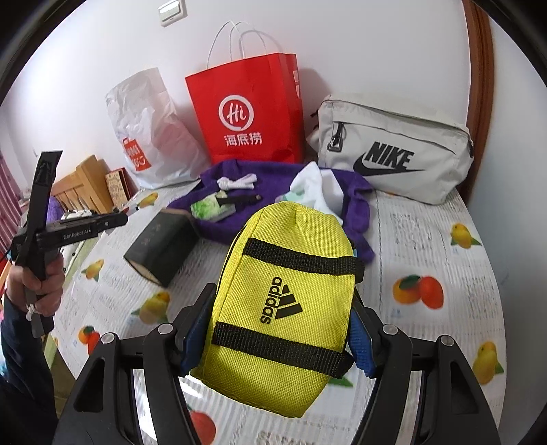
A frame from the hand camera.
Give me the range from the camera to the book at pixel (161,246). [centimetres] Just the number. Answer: 28.2
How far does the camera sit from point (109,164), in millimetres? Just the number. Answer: 739
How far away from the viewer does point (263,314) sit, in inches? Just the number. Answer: 3.5
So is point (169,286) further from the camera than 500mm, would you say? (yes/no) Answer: No
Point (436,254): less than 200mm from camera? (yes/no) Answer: No
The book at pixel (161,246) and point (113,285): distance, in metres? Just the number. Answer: 0.172
